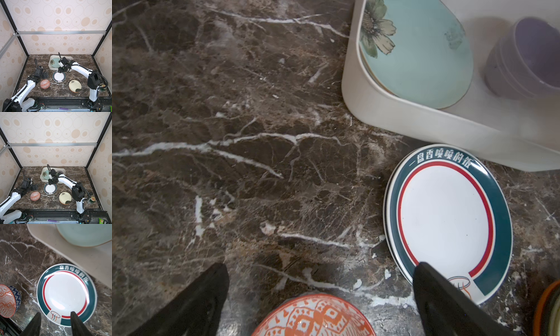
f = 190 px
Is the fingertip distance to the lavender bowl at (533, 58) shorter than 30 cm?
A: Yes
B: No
B
